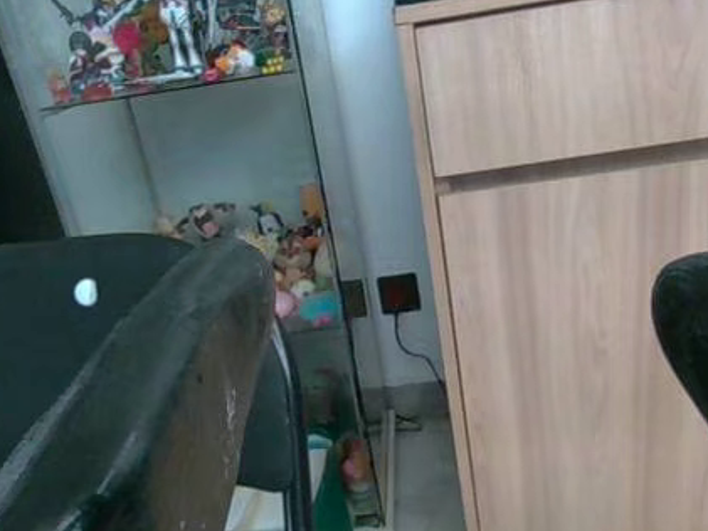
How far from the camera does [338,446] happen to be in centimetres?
109.0

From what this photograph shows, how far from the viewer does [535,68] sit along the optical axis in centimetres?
64.4

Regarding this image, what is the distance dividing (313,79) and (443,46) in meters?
0.55

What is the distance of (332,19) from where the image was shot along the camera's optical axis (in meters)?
1.15

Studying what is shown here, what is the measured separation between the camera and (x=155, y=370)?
66mm

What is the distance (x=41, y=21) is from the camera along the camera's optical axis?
1.14 m

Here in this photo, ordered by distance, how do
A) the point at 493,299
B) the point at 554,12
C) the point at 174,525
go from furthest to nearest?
the point at 493,299 > the point at 554,12 > the point at 174,525

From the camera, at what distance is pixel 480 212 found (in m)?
0.71

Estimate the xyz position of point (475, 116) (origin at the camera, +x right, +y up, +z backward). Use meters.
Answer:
(0.121, 0.146, -0.666)

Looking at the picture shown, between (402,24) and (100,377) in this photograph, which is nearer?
(100,377)

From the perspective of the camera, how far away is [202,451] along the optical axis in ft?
0.23

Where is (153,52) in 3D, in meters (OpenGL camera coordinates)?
(-0.283, 0.302, -0.983)

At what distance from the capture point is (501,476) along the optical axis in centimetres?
84.0

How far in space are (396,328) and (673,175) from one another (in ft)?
2.49

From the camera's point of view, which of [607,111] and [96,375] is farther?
[607,111]

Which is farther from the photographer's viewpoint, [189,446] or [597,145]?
[597,145]

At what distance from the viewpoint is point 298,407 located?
0.49 m

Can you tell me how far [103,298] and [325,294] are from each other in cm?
54.2

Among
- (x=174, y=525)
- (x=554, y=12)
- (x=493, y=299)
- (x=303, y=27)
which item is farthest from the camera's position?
(x=303, y=27)

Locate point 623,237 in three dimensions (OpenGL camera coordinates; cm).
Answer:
(28.5, 2.9, -70.6)

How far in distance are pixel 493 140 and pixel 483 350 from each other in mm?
243

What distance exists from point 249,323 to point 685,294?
5.9 centimetres

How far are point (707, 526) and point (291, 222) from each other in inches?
31.79
